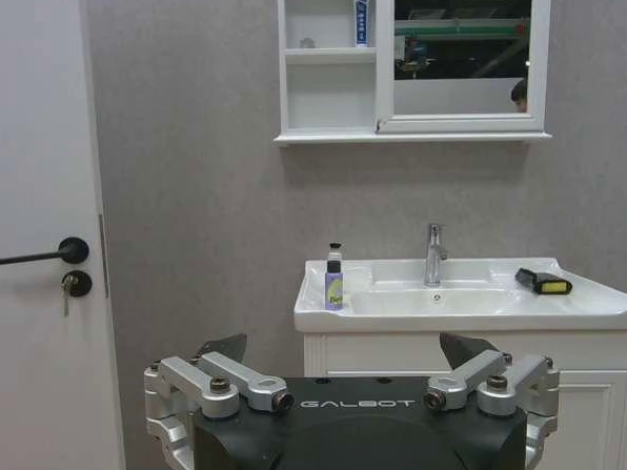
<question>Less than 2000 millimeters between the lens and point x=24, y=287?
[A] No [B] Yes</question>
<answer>B</answer>
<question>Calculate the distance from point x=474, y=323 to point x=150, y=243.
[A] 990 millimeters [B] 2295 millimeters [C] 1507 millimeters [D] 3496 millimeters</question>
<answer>A</answer>
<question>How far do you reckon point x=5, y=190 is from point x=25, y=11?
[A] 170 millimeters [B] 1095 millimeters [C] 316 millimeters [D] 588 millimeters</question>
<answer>C</answer>
